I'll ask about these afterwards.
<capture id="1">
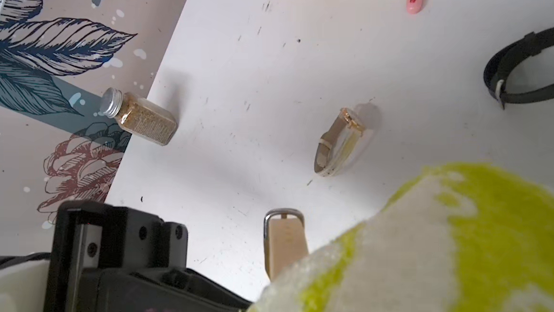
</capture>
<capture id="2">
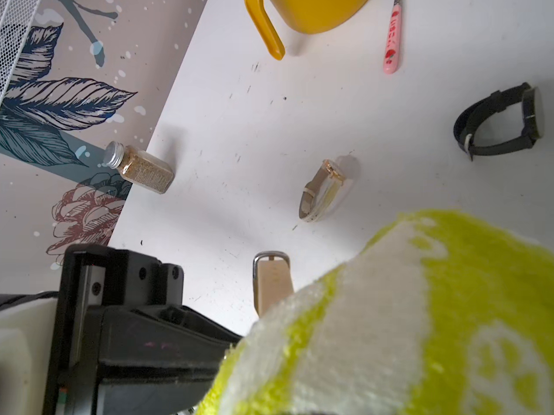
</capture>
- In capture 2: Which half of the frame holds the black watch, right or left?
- right
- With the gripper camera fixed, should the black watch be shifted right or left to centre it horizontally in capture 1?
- left
